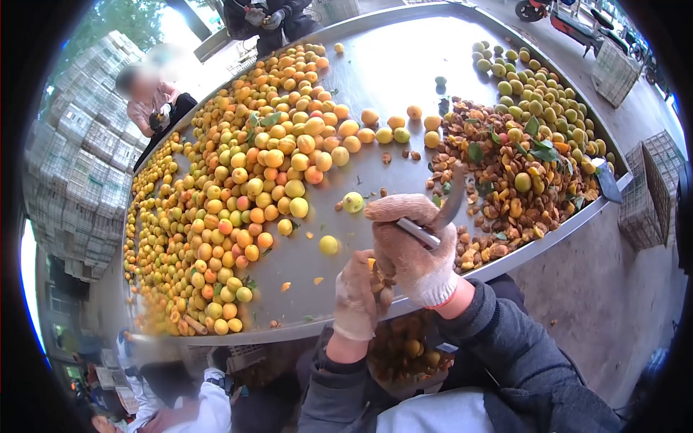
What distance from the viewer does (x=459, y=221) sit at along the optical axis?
1.345ft

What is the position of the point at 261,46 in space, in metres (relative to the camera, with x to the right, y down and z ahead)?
(-0.523, -0.952, 0.864)

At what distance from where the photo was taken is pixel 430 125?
0.475m

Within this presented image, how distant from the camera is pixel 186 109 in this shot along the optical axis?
923mm

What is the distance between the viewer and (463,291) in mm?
211

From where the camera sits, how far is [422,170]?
1.511 ft

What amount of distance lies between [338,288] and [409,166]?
31.4 centimetres

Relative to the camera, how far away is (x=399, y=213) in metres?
0.166

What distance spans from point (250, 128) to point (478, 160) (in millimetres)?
615

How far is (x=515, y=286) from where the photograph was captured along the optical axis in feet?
1.037

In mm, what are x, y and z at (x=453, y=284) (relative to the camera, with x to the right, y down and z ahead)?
(102, 69, 211)

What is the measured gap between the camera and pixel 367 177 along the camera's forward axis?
487mm

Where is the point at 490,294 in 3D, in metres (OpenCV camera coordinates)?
(0.161, 0.091, 0.220)

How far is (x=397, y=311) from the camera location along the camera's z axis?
33.5cm
